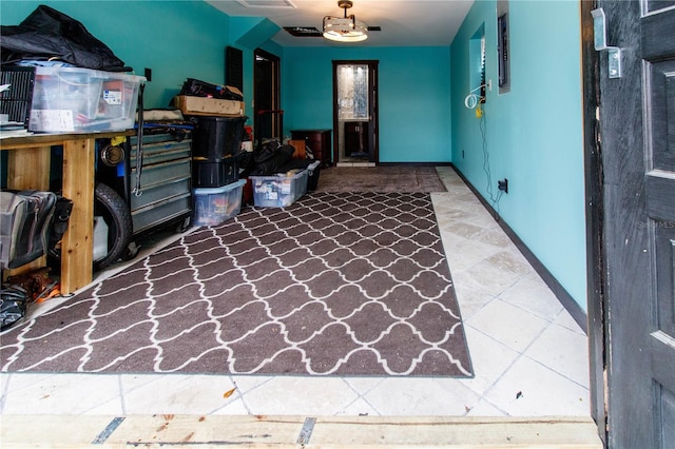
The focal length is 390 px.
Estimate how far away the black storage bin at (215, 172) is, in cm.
329.1
